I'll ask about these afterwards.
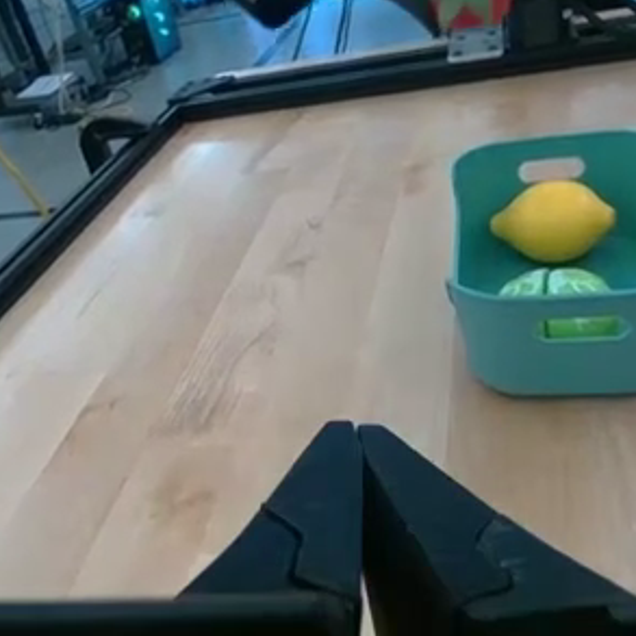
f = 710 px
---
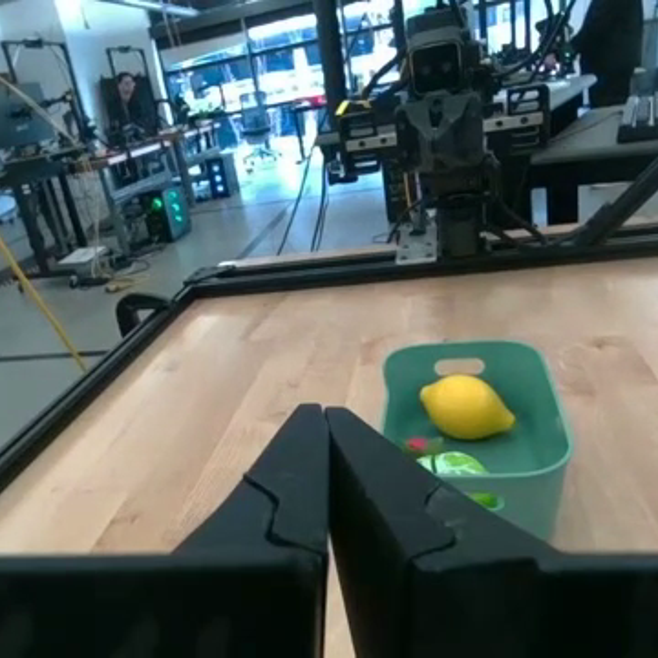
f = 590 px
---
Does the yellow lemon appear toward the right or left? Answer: right
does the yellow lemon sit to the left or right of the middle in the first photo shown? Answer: right
